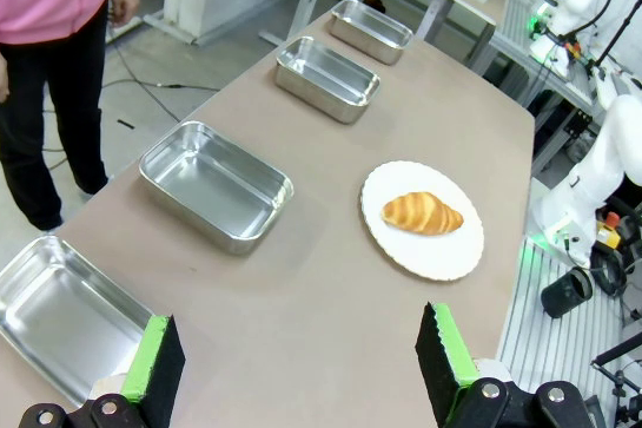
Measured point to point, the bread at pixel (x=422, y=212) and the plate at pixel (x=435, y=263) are 7.9 cm apart.
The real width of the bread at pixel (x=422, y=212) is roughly 6.6 cm.
